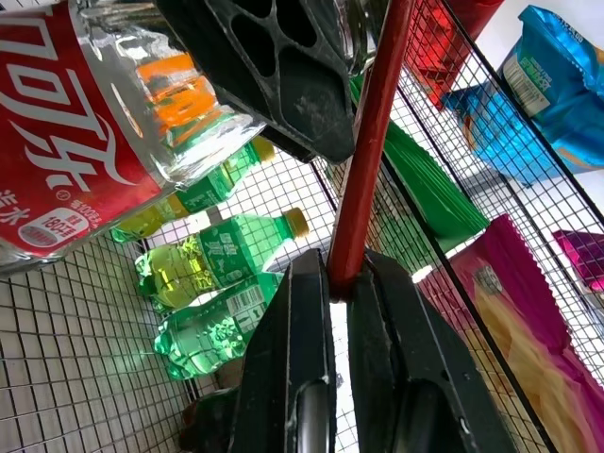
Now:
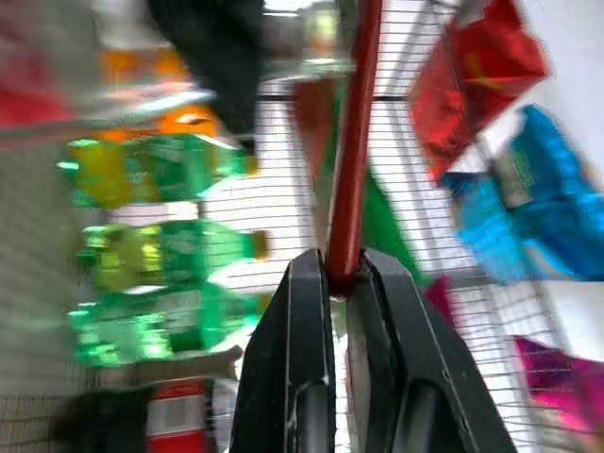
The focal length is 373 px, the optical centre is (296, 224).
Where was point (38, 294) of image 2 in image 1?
[120, 337]
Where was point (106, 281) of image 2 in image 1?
[168, 302]
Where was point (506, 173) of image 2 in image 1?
[515, 83]
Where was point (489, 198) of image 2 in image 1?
[502, 111]
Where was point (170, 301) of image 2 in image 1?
[236, 302]
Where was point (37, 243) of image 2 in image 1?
[100, 292]
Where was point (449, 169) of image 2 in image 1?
[450, 89]
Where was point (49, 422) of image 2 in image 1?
[172, 440]
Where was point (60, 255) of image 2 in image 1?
[121, 294]
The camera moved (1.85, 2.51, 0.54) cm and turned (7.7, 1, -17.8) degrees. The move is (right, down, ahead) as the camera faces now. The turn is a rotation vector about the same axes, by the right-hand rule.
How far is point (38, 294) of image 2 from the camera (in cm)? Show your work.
Match in image 1: (120, 337)
Lens distortion: small
With the camera's turn undone = (120, 337) rotated by (-7.7, -1, 17.8) degrees = (69, 330)
Parallax in y = 330 - 294 = 36 px
Pixels from centre = 330 - 224 = 106 px
Depth = (focal length × move down - pixels from centre × move ahead) / parallax = (373 × 2.51 - 106 × 0.54) / 36 = (936.23 - 57.24) / 36 = 878.99 / 36 = 24.4 cm
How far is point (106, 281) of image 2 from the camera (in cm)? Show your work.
Match in image 1: (168, 302)
Lens distortion: small
With the camera's turn undone = (168, 302) rotated by (-7.7, -1, 17.8) degrees = (130, 310)
Parallax in y = 310 - 281 = 29 px
Pixels from centre = 310 - 224 = 86 px
Depth = (focal length × move down - pixels from centre × move ahead) / parallax = (373 × 2.51 - 86 × 0.54) / 29 = (936.23 - 46.44) / 29 = 889.79 / 29 = 30.7 cm
